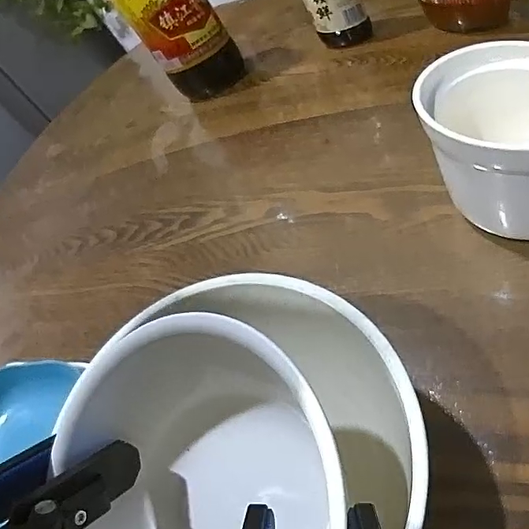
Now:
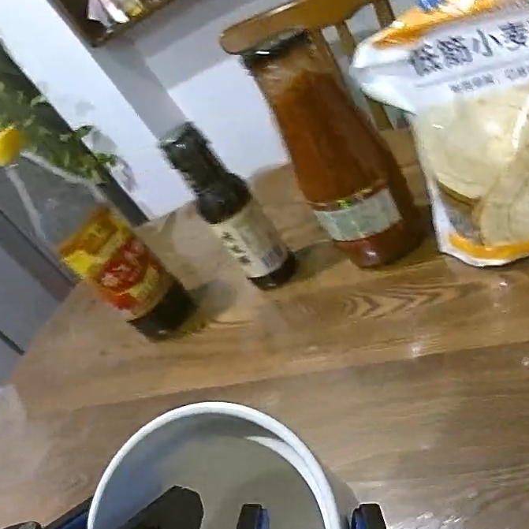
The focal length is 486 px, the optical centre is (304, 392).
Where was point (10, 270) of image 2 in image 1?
out of view
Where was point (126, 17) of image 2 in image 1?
out of view
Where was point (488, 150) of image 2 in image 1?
out of view
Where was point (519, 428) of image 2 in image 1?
out of view
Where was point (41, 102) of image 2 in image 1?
out of view
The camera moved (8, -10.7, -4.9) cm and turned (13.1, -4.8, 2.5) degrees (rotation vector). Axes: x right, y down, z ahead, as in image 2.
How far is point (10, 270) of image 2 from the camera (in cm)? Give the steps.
Same point in image 1: out of view, so can't triangulate
Estimated depth: about 114.6 cm
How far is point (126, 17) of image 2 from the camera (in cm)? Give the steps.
Same point in image 1: out of view, so can't triangulate
Estimated depth: about 94.0 cm
